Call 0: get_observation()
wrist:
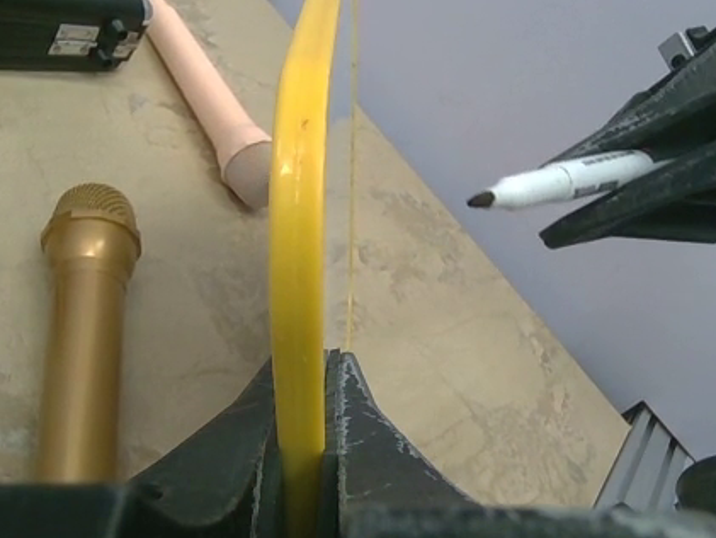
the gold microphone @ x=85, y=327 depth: 300 millimetres.
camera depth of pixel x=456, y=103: 749 millimetres.
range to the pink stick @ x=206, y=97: 512 millimetres.
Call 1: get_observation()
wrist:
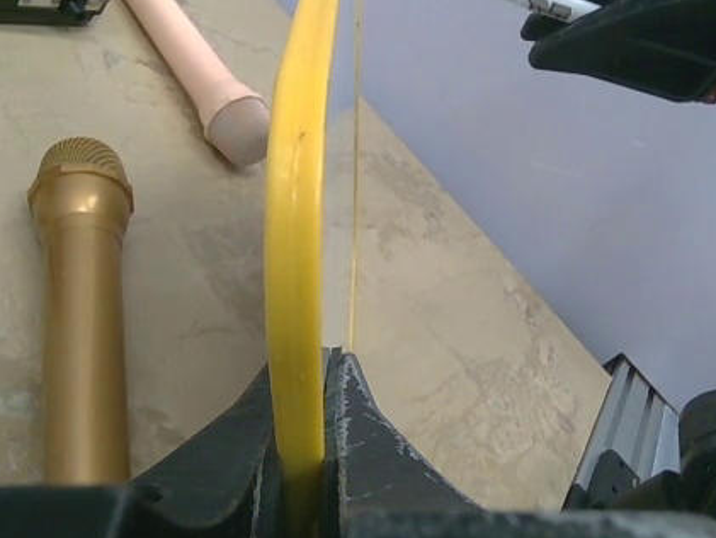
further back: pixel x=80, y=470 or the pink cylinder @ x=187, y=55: The pink cylinder @ x=187, y=55.
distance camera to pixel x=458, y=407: 472 millimetres.
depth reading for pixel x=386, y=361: 452 millimetres.
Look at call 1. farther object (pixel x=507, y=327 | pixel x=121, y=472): Pixel x=507, y=327.
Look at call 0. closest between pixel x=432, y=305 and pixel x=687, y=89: Pixel x=687, y=89.
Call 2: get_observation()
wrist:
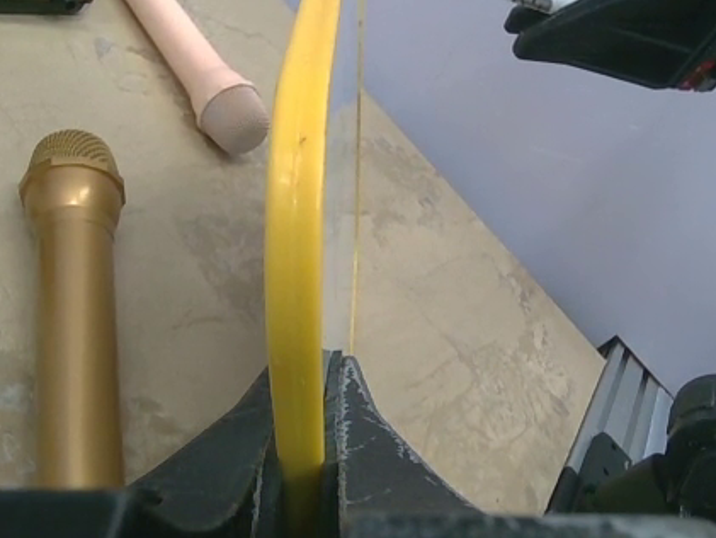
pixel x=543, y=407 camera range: 551 millimetres.
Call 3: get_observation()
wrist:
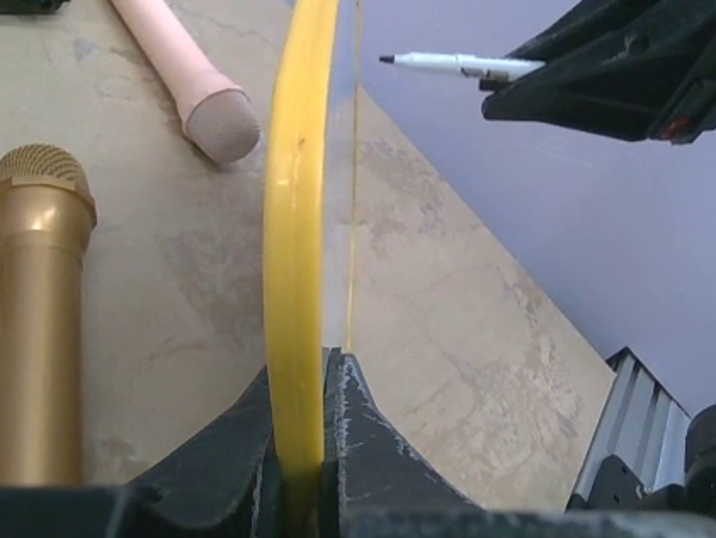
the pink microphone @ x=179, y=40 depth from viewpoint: 463 millimetres.
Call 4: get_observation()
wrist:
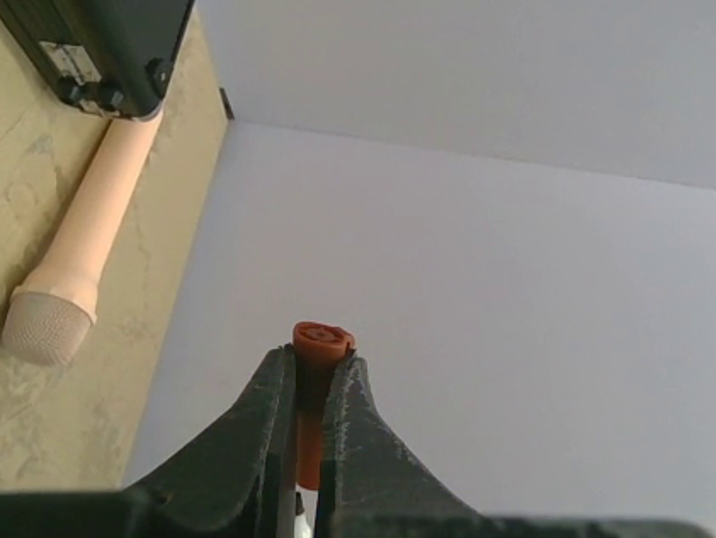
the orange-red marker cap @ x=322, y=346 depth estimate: 137 millimetres.
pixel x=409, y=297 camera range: 765 millimetres.
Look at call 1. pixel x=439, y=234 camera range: 641 millimetres.
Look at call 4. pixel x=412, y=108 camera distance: 775 millimetres.
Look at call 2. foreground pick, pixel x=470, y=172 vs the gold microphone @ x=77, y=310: The gold microphone @ x=77, y=310.
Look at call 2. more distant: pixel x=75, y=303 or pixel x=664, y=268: Pixel x=664, y=268.
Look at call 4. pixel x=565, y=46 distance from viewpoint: 646 millimetres.
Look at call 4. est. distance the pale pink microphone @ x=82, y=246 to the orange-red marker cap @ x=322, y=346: 321 millimetres.
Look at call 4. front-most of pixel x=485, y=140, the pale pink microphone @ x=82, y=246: The pale pink microphone @ x=82, y=246.
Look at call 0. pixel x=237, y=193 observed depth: 486 millimetres.
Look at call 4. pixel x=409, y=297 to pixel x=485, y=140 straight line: 217 millimetres.
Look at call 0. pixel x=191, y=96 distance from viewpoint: 520 millimetres.
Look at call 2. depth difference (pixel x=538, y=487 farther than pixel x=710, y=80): 159 millimetres.
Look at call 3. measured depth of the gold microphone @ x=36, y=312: 261 millimetres.
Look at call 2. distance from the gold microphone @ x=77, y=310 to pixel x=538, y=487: 344 millimetres.
